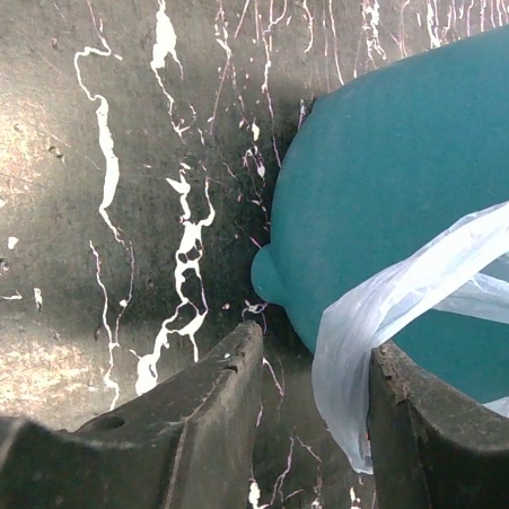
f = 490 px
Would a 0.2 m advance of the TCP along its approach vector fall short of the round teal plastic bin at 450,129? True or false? false
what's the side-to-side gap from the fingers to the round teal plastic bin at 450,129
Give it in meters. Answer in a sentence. The horizontal offset in the image from the tool tip to the round teal plastic bin at 450,129 is 0.055 m right.
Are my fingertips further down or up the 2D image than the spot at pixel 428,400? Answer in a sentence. The fingertips are further up in the 2D image.
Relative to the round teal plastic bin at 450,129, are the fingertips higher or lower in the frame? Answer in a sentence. In the frame, the fingertips appear lower than the round teal plastic bin at 450,129.
